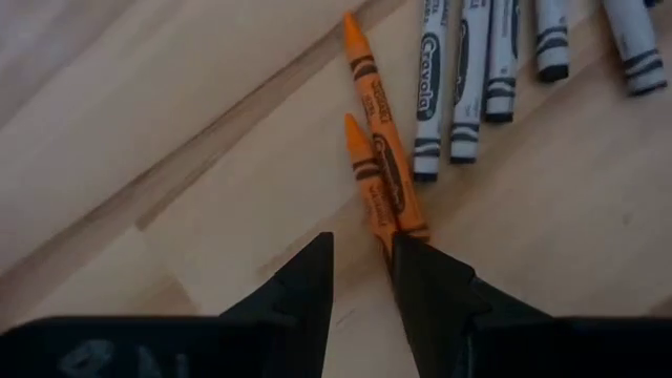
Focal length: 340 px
> From the wrist camera's point of view, how high or low is the grey crayon near (475, 25) relative to the gripper's aim? (Unit: metres)
up: 0.070
> Check the distance from my fingertips to the grey-white crayon near (643, 43). (Unit: metres)
0.112
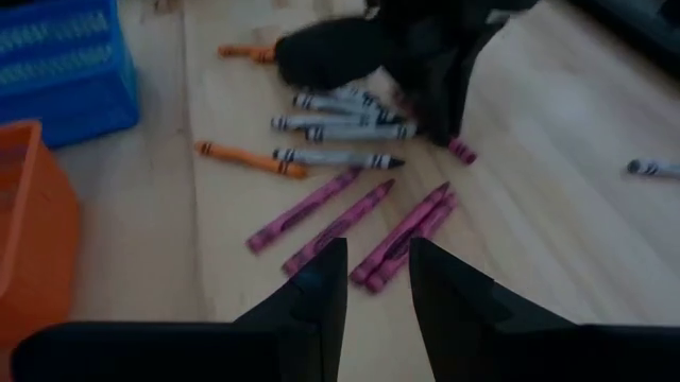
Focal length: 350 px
> Check the distance from my fingertips to the grey crayon near (310, 157). (Unit: metres)
0.143
